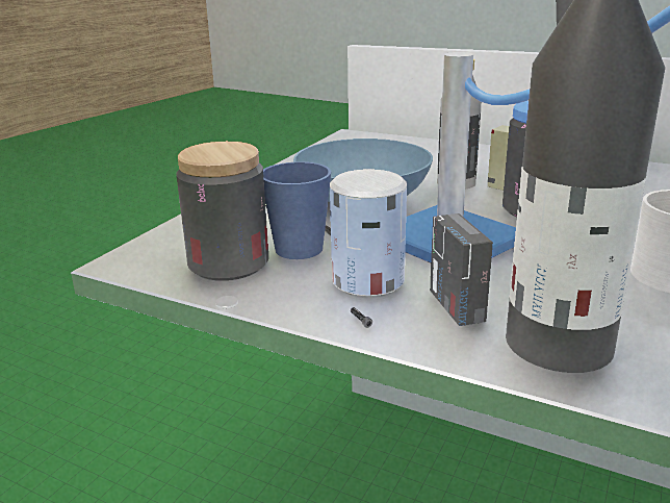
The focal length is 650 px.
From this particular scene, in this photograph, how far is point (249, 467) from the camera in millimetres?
1336

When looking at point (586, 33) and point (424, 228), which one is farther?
point (424, 228)

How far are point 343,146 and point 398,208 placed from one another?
14.06 inches

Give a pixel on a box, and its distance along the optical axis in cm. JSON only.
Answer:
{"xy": [460, 269], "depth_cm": 56.7}

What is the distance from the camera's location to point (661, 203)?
671mm

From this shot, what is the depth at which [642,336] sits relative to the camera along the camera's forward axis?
22.33 inches

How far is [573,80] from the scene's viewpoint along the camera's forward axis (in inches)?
17.07

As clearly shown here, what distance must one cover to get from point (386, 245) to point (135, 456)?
98.8cm

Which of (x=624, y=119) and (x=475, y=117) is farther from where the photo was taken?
(x=475, y=117)

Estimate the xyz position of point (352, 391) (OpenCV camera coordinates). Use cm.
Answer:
(4.1, 33.1, 155.3)

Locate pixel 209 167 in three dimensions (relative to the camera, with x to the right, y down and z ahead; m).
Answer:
(-0.121, -0.081, 0.621)

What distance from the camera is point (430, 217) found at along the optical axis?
78.2cm

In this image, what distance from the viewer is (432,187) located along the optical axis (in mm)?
919

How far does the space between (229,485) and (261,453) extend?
0.342ft

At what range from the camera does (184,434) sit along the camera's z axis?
1426 millimetres

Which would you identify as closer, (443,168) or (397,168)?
(443,168)

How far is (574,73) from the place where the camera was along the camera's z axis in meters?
0.43

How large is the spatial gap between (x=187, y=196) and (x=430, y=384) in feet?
0.97

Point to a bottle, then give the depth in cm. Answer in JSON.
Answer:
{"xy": [584, 171], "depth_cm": 45.3}

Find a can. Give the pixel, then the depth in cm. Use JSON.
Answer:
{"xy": [368, 232], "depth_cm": 60.4}
